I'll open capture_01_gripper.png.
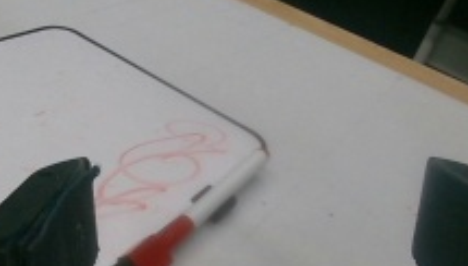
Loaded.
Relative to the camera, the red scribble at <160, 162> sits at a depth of 27 cm.
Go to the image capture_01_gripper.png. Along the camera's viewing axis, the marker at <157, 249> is 21 cm out.
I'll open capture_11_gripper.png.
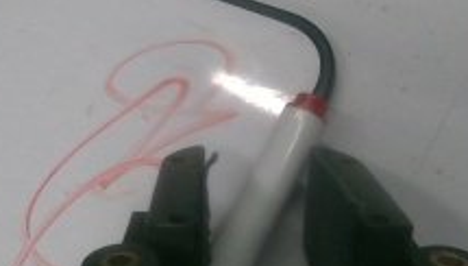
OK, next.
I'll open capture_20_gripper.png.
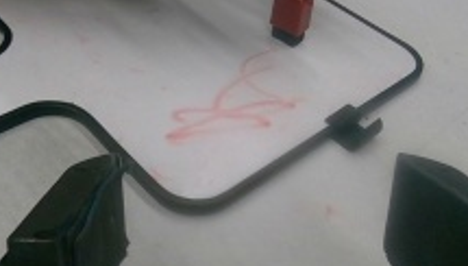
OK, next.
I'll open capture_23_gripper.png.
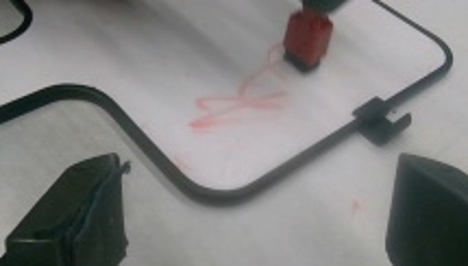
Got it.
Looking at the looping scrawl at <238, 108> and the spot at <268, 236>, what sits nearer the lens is the spot at <268, 236>.
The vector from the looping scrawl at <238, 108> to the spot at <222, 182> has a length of 4 cm.
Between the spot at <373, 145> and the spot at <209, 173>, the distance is 7 cm.
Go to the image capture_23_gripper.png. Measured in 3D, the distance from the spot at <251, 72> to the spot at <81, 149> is 8 cm.
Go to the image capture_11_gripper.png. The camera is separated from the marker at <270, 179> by 10 cm.
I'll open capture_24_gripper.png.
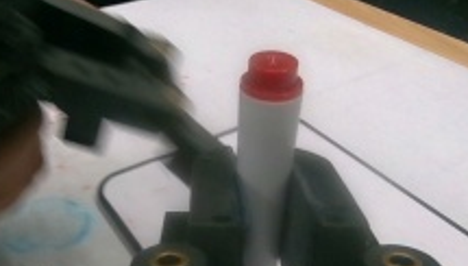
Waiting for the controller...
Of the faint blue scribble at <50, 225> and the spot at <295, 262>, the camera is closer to the spot at <295, 262>.
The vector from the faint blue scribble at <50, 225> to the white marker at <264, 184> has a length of 20 cm.
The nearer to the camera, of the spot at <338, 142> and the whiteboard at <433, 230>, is the whiteboard at <433, 230>.
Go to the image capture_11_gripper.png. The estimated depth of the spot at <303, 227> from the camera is 11 cm.
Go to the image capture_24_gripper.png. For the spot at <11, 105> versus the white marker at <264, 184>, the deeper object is the spot at <11, 105>.
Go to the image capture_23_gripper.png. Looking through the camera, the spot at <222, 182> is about 17 cm away.
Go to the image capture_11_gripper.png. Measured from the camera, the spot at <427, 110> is 12 cm away.
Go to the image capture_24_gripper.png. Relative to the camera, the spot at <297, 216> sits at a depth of 9 cm.
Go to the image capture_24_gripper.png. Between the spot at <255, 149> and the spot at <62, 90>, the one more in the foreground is the spot at <255, 149>.
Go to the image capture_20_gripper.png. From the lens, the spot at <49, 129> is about 19 cm away.
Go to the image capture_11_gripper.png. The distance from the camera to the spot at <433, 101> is 12 cm.
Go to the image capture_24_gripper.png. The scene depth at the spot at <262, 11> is 54 cm.
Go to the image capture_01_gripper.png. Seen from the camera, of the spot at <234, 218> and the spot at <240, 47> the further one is the spot at <240, 47>.
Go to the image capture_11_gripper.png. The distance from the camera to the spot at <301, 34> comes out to 13 cm.
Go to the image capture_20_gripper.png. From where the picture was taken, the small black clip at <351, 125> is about 20 cm away.
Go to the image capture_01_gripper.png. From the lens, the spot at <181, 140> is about 29 cm away.
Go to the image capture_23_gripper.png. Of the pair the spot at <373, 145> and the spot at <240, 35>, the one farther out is the spot at <240, 35>.
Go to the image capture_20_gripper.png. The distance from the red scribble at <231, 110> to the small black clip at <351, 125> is 5 cm.
